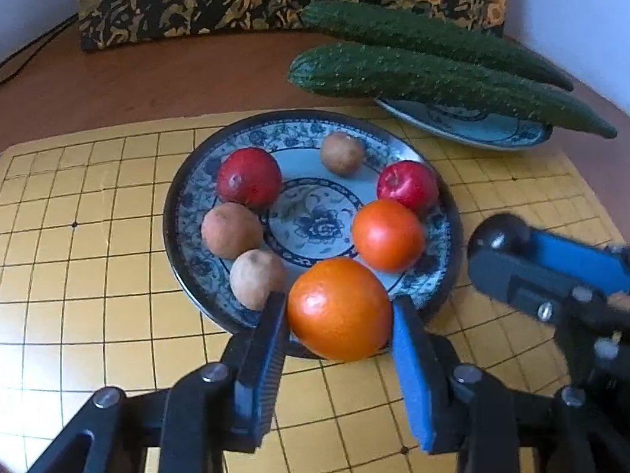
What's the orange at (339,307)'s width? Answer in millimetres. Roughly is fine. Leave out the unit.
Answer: 31
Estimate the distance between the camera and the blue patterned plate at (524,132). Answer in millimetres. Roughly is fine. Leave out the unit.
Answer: 256
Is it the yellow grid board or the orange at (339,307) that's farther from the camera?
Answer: yellow grid board
